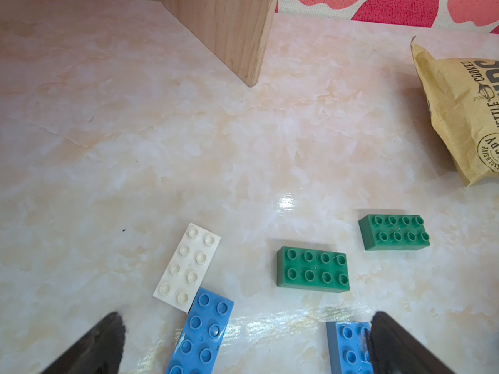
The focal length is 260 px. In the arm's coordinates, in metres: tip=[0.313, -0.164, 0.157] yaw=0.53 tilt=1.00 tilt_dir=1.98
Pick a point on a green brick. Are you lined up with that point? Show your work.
Green brick: pixel (313, 269)
Where the gripper would land if lowered straight down: (221, 331)
Gap right in the image ≈ 0.083 m
Gap up in the image ≈ 0.045 m
Image right, in the arm's axes = (cos(yaw), sin(yaw)) = (cos(0.53), sin(0.53)) = (0.863, 0.506)
Image up, in the arm's axes = (-sin(yaw), cos(yaw)) = (-0.506, 0.863)
Move = gap right × image right + gap up × image up = 0.083 × (0.863, 0.506) + 0.045 × (-0.506, 0.863) = (0.049, 0.081) m
Goal = tip + move = (0.313, -0.164) + (0.049, 0.081) = (0.362, -0.083) m
Length of the move = √(0.049² + 0.081²) = 0.095 m
Lined up (within 0.02 m)? 0.095 ≥ 0.02, so no
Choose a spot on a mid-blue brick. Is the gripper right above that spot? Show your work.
Mid-blue brick: pixel (198, 346)
Where the gripper would land if lowered straight down: (221, 331)
Gap right in the image ≈ -0.016 m
Gap up in the image ≈ -0.010 m
Image right, in the arm's axes = (cos(yaw), sin(yaw)) = (cos(0.53), sin(0.53)) = (0.863, 0.506)
Image up, in the arm's axes = (-sin(yaw), cos(yaw)) = (-0.506, 0.863)
Move = gap right × image right + gap up × image up = -0.016 × (0.863, 0.506) + (-0.010) × (-0.506, 0.863) = (-0.009, -0.017) m
Goal = tip + move = (0.313, -0.164) + (-0.009, -0.017) = (0.304, -0.181) m
Length of the move = √((-0.009)² + (-0.017)²) = 0.019 m
Lined up (within 0.02 m)? 0.019 < 0.02, so yes
